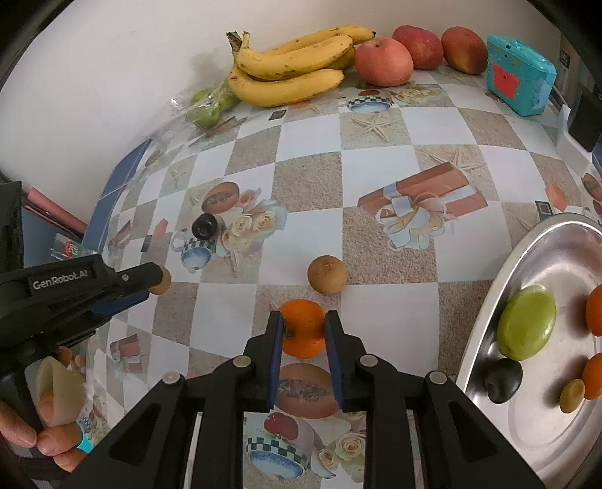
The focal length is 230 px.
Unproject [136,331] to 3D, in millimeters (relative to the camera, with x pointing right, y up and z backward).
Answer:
(-202, -90, -222)

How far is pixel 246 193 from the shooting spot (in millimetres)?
221

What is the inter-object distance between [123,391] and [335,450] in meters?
0.277

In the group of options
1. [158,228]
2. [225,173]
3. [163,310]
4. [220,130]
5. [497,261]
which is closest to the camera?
[497,261]

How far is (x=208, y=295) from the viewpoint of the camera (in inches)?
7.76

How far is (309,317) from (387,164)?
14.0 centimetres

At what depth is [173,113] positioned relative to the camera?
352 millimetres

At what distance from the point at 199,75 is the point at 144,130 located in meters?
0.245

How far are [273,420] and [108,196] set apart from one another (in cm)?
65.7

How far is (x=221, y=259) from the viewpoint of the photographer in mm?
205

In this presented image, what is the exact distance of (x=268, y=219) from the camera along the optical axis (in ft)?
0.653

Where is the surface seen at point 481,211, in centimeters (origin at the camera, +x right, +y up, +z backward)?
(13.7, 3.6, -13.2)

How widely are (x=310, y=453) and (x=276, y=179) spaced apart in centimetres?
23.3

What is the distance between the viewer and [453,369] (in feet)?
0.358

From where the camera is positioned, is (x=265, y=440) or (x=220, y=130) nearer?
(x=265, y=440)

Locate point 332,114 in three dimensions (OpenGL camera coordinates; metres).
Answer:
(0.036, 0.159, -0.217)

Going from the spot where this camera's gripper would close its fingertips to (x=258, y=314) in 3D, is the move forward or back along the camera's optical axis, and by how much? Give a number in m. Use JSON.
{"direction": "forward", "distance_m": 0.043}

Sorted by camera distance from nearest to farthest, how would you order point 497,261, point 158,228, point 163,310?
point 497,261
point 163,310
point 158,228

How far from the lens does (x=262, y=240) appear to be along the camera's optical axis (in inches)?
7.65

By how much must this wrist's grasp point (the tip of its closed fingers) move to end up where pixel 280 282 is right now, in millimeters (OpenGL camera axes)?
(-16, 18, -45)

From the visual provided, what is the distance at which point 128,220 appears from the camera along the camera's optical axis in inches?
12.39

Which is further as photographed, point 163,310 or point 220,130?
point 220,130

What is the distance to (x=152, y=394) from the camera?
53 millimetres

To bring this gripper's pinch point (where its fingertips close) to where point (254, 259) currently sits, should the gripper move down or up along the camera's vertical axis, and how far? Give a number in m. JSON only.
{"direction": "up", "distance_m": 0.036}

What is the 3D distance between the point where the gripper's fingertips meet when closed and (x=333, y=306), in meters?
0.033

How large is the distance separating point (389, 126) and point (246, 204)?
0.531ft
